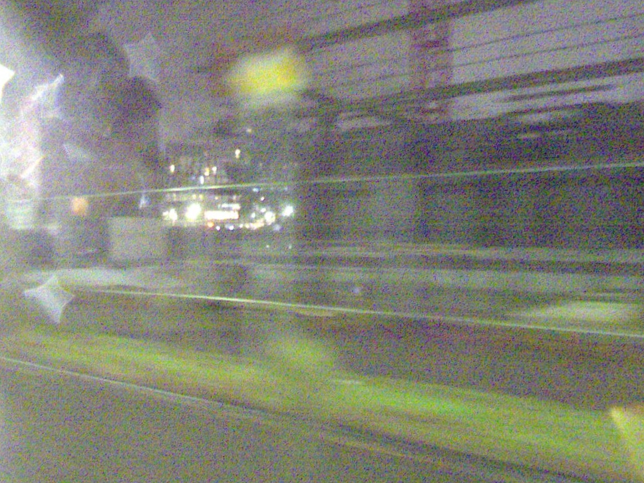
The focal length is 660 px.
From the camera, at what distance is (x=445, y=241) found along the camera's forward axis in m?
19.1

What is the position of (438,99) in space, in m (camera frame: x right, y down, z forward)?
(2.95, -3.64, 18.24)

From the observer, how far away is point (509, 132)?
18145mm

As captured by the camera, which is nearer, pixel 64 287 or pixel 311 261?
pixel 64 287

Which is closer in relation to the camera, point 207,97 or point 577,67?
point 577,67

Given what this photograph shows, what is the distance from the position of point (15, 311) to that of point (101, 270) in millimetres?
13959

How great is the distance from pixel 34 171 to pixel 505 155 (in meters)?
25.1

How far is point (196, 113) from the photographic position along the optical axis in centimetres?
2143

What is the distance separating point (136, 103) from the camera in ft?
130

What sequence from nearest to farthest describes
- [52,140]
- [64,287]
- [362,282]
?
[64,287]
[362,282]
[52,140]

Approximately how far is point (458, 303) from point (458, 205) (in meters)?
2.52

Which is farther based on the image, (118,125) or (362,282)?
(118,125)

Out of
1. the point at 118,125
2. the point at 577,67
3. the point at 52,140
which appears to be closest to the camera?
the point at 577,67

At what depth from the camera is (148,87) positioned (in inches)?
1592

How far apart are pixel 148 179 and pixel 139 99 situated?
4980mm

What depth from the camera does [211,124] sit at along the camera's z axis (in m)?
21.2

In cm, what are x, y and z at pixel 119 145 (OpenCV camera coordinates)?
(-1215, -561, 3844)

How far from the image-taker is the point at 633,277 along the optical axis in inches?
659

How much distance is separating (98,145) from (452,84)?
25460 millimetres

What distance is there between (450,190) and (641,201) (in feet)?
14.3

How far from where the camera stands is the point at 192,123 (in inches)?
835

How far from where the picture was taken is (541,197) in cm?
1783

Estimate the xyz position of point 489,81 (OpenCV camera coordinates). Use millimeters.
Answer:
(3953, -3785, 17026)
